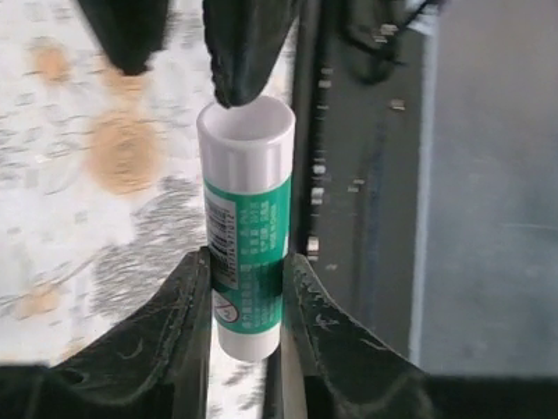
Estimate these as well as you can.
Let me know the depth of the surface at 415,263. 18.4 in
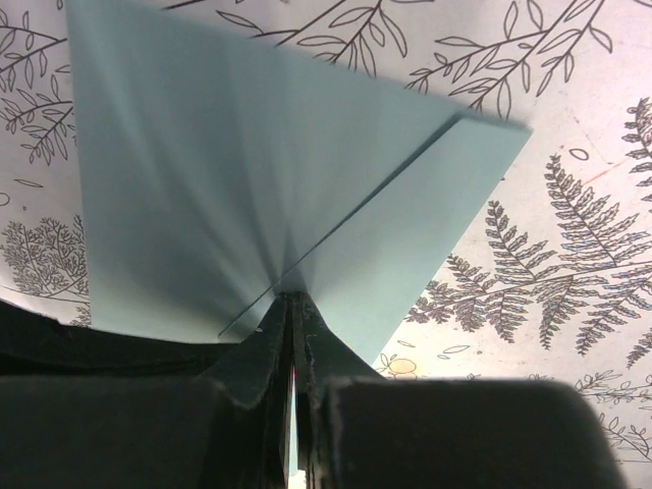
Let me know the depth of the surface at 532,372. 6.6 in
